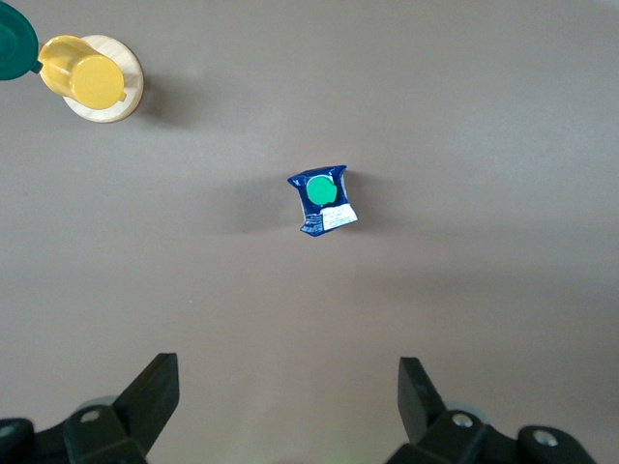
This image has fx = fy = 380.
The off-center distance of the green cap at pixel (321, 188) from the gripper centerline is 20 millimetres right.
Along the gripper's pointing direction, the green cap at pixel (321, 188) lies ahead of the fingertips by 255 millimetres.
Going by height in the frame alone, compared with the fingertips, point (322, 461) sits lower.
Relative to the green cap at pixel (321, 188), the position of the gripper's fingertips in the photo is lower.
